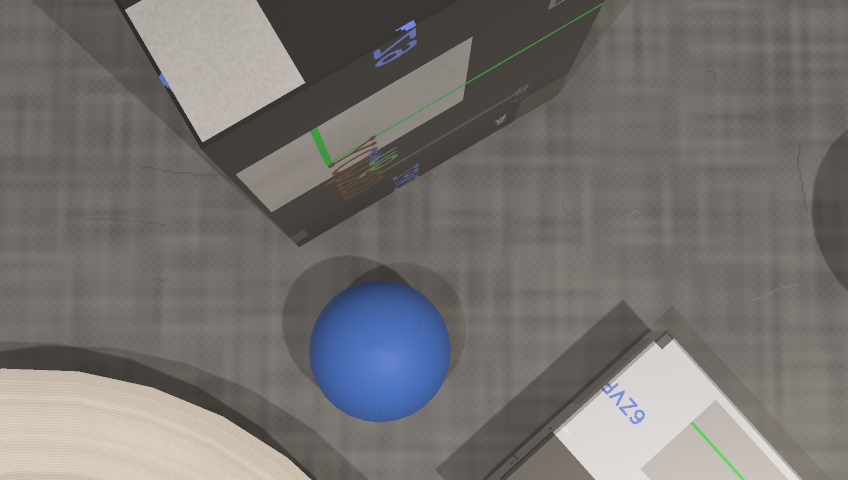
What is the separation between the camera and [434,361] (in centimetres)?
34.8

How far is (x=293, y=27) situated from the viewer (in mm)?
214

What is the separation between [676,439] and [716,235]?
0.224 feet

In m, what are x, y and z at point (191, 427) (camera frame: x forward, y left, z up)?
(0.355, 0.064, -0.052)

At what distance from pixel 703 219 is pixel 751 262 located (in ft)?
0.063

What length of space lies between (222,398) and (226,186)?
0.063 meters

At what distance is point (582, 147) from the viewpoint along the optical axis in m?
0.387

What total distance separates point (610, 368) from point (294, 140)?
0.536 feet

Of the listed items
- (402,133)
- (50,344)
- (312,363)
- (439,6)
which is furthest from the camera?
(50,344)

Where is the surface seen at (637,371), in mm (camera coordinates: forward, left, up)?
(351, -58, -36)

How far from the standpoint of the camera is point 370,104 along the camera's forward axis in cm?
25.3

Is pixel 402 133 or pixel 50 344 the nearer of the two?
pixel 402 133

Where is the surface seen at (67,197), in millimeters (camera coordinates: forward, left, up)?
(385, 107, 13)

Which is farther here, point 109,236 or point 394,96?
point 109,236

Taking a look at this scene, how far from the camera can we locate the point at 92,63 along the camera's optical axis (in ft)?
1.276

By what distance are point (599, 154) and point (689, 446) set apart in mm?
92

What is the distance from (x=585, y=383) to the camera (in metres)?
0.379

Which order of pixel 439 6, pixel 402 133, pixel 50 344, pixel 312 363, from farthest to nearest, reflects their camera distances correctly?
pixel 50 344 → pixel 312 363 → pixel 402 133 → pixel 439 6

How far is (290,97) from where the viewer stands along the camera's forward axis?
214 millimetres

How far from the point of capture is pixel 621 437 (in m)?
0.349

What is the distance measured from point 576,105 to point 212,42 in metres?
0.192

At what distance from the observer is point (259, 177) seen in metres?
0.259
